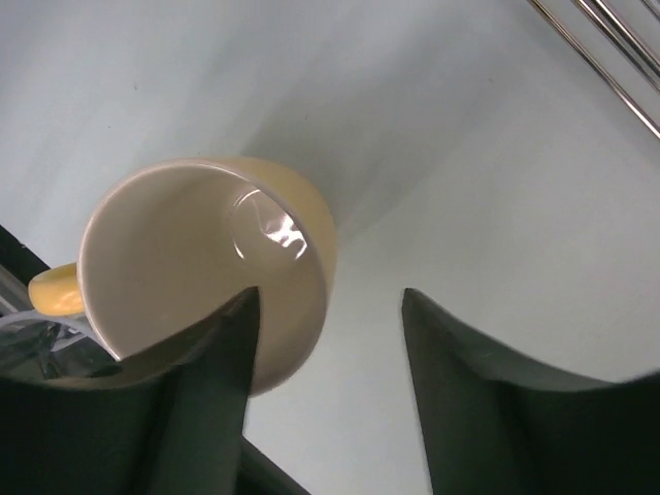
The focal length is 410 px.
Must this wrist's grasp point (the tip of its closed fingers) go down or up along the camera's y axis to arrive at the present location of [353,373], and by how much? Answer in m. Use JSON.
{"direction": "down", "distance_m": 0.058}

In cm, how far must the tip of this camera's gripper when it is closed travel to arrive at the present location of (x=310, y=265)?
6.4

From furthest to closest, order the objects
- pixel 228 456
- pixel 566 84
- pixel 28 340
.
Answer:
pixel 28 340 → pixel 566 84 → pixel 228 456

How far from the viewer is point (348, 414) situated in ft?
0.799

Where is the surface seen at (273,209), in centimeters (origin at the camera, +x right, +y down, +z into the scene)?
(-3.1, -2.1, 21.9)

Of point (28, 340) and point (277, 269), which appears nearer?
point (277, 269)

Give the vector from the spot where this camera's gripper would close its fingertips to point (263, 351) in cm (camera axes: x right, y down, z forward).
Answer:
(-2.5, 2.3, 0.7)

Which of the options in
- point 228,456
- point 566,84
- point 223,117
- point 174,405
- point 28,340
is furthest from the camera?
point 28,340

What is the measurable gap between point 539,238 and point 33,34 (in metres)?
0.303

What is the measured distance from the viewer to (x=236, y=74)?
0.722 feet

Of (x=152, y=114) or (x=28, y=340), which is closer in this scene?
(x=152, y=114)

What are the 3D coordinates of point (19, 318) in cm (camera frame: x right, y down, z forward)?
(-20.7, 4.7, 26.6)

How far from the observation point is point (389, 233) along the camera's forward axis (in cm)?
22.3

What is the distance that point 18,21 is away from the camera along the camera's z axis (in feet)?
0.750

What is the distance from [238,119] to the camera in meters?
0.225

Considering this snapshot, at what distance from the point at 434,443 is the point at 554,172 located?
0.534 ft

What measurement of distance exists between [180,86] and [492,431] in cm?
22.8

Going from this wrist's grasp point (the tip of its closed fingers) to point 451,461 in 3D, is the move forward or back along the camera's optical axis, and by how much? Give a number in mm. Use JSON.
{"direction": "back", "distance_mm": 61}

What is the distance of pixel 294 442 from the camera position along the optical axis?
0.253 m

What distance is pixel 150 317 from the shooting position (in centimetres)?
15.5

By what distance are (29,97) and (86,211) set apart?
0.238 ft

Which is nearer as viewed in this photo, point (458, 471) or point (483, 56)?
point (458, 471)

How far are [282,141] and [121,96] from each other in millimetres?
97

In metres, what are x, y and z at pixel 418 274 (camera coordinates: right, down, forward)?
(0.048, 0.015, 0.224)

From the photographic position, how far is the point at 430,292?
0.736 ft

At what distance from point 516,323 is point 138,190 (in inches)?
7.74

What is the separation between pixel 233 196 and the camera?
21.7cm
